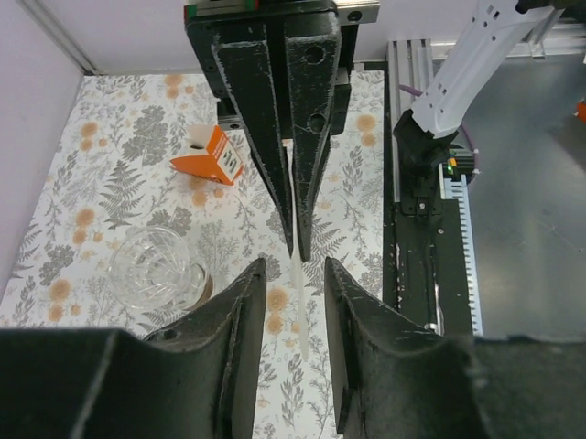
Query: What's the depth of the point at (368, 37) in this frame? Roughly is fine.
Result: 78 centimetres
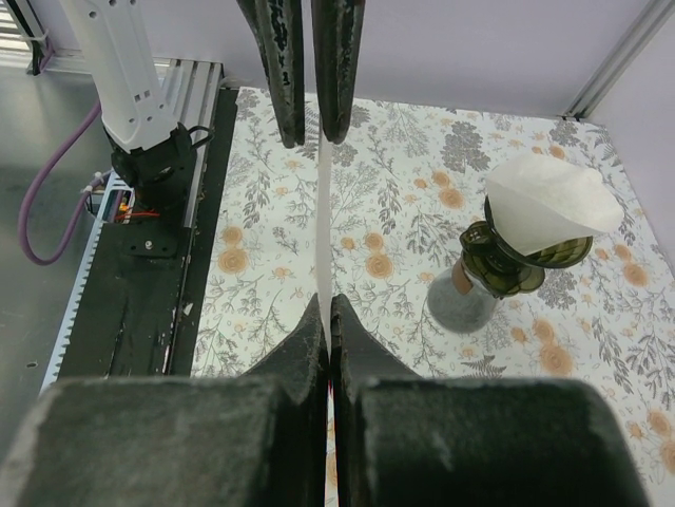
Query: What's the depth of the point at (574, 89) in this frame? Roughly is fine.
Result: 82 centimetres
